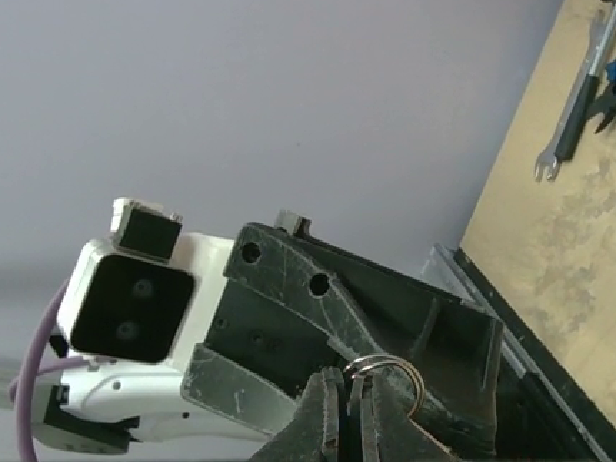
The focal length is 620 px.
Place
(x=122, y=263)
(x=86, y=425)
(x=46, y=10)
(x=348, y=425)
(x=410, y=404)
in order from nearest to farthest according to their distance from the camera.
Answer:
(x=348, y=425) → (x=410, y=404) → (x=122, y=263) → (x=86, y=425) → (x=46, y=10)

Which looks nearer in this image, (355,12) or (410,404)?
(410,404)

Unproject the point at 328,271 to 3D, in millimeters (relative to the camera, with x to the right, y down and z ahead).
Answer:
(7, 14, 212)

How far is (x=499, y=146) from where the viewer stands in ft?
2.399

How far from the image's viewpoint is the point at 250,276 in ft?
0.742

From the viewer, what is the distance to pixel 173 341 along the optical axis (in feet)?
0.844

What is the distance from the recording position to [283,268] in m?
0.220

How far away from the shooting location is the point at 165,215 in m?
0.259

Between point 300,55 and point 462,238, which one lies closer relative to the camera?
point 300,55

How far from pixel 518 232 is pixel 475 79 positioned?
0.187m

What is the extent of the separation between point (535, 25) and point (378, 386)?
65.8 cm

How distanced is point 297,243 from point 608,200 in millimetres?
386

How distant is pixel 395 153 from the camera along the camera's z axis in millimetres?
720

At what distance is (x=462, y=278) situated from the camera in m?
0.712

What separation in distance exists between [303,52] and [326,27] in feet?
0.113

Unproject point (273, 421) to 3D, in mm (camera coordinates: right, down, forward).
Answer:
(-11, 64, 209)

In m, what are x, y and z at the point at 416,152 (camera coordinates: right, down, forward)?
(0.128, -0.092, 0.723)

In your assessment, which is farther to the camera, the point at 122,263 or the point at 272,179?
the point at 272,179

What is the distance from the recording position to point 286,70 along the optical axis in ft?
2.191

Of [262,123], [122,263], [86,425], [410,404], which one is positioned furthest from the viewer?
[262,123]

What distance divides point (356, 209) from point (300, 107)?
0.458 ft

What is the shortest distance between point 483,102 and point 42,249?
0.527 meters

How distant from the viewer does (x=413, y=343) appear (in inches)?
7.99
